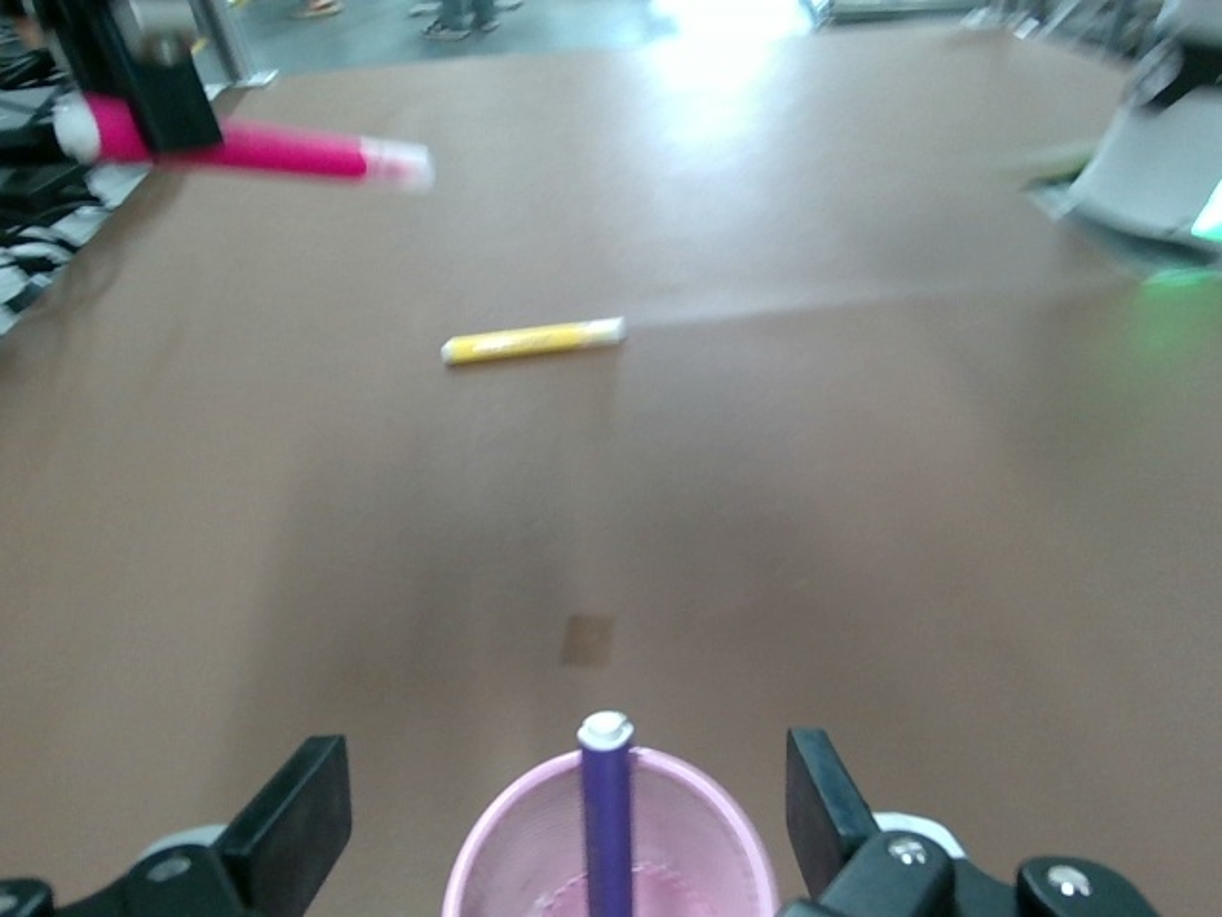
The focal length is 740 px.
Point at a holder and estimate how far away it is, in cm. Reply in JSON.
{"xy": [516, 872], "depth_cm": 22.5}
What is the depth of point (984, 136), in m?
0.833
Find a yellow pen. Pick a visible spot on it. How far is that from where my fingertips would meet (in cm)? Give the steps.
Where the fingertips would meet: pixel (570, 746), depth ≈ 16.4 cm
Yellow pen: pixel (535, 342), depth ≈ 56.0 cm
Forward = object depth − fingertip depth = 56.0 − 16.4 = 39.6 cm
Right of the fingertips ≈ -5.1 cm
Down from the fingertips ≈ -15.6 cm
Total distance = √(forward² + right² + down²) = √(39.6² + (-5.1)² + (-15.6)²) = 42.9 cm
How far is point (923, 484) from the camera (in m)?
0.441
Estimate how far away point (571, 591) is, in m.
0.397
